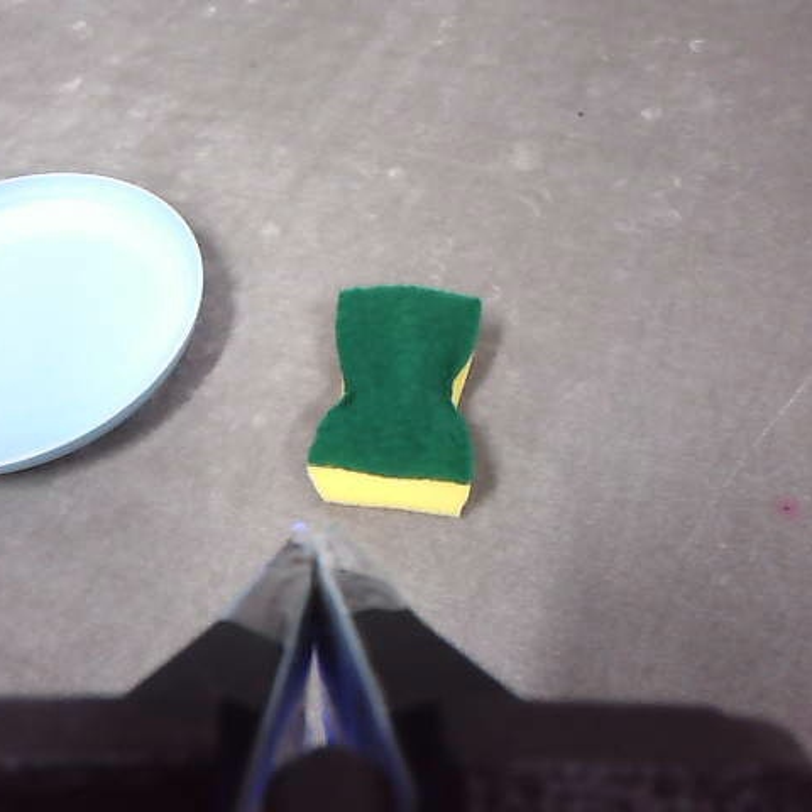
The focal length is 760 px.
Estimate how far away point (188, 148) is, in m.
0.493
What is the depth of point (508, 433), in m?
0.347
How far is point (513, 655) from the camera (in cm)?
29.1
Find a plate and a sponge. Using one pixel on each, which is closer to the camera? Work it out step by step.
Plate: pixel (7, 325), depth ≈ 40.4 cm
Sponge: pixel (391, 447), depth ≈ 31.1 cm
Depths: 31.1 < 40.4
Answer: sponge
